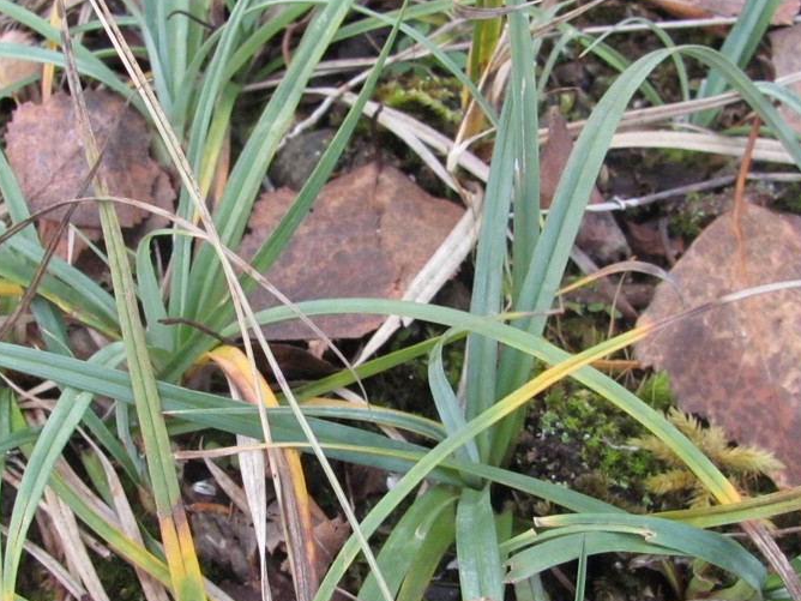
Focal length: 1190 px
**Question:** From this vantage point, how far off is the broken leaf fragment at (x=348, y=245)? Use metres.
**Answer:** Close to 0.187 metres.

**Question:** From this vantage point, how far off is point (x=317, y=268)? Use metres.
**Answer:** Close to 0.185 metres.

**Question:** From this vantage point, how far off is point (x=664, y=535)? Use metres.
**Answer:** Close to 0.149 metres.

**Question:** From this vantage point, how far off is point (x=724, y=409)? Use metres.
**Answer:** Close to 0.174 metres.

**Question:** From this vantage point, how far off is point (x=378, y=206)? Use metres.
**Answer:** Close to 0.190 metres.

